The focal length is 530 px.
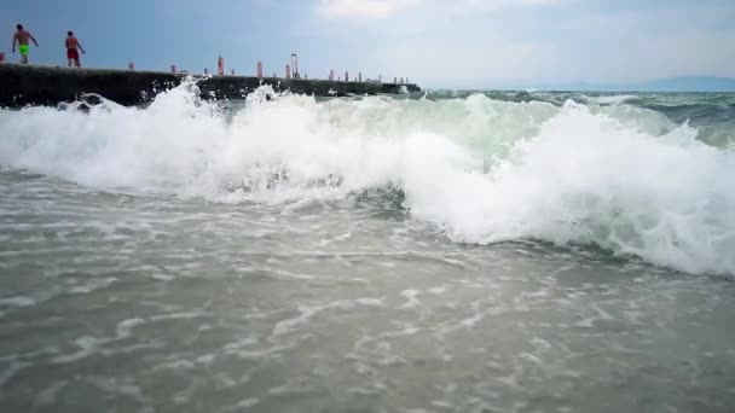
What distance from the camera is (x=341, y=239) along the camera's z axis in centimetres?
461

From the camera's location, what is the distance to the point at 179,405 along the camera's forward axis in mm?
2021

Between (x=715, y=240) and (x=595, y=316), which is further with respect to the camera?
(x=715, y=240)

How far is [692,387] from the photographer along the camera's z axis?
2.34 metres

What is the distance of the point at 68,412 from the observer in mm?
1927

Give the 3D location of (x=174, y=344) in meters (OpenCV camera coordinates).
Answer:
(-0.91, 0.66, 2.50)

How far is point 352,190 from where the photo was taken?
687cm

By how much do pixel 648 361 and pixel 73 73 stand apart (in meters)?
22.0

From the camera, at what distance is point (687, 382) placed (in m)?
2.38

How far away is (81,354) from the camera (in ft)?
7.70

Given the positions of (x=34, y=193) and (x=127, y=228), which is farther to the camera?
(x=34, y=193)

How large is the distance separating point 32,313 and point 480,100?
6839 millimetres

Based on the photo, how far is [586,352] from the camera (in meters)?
2.64

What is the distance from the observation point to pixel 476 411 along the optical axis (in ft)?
6.84

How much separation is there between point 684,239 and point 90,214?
530 centimetres

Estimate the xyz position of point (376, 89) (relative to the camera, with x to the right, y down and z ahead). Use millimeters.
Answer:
(909, -11698, 52844)

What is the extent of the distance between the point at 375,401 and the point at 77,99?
844 inches

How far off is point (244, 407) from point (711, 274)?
3.60m

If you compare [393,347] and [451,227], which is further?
[451,227]

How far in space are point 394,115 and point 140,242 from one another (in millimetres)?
4982

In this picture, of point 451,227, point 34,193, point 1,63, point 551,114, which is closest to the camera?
point 451,227

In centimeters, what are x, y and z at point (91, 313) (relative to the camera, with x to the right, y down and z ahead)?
(-146, 57, 279)

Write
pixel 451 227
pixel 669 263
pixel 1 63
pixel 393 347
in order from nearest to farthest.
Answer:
pixel 393 347
pixel 669 263
pixel 451 227
pixel 1 63
